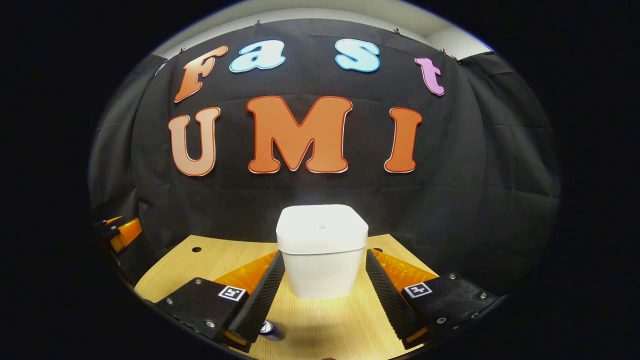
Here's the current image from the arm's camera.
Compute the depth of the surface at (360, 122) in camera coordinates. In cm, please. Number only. 50.3
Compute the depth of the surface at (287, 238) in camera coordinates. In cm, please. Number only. 28.0
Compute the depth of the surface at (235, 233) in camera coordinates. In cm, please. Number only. 62.2
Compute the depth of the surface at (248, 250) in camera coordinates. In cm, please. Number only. 58.1
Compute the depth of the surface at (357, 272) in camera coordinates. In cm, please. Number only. 33.2
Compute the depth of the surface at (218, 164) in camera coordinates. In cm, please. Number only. 49.1
